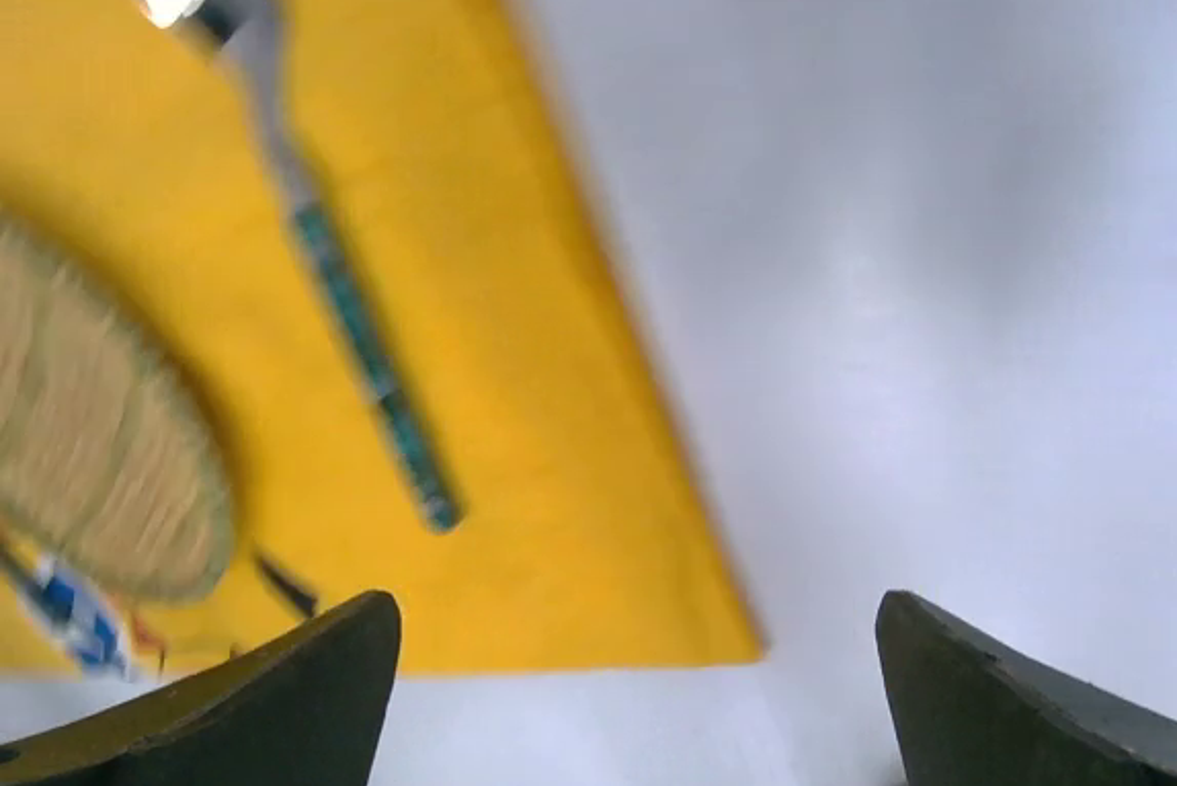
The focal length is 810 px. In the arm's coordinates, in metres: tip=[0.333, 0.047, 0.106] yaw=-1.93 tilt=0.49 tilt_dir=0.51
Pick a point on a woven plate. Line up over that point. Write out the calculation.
Woven plate: pixel (111, 475)
Going straight down, the gripper lands at: (767, 402)
Gap right in the picture ~ -0.284 m
Gap up in the picture ~ -0.085 m
Picture right, in the arm's axes = (cos(yaw), sin(yaw)) = (cos(-1.93), sin(-1.93)) = (-0.352, -0.936)
Picture up, in the arm's axes = (-sin(yaw), cos(yaw)) = (0.936, -0.352)
Move = gap right * picture right + gap up * picture up = -0.284 * (-0.352, -0.936) + (-0.085) * (0.936, -0.352) = (0.020, 0.296) m
New position = tip + move = (0.333, 0.047) + (0.020, 0.296) = (0.353, 0.343) m
Distance to move = sqrt(0.020**2 + 0.296**2) = 0.297 m
Lined up before the move (within 0.02 m)? 0.297 >= 0.02, so no
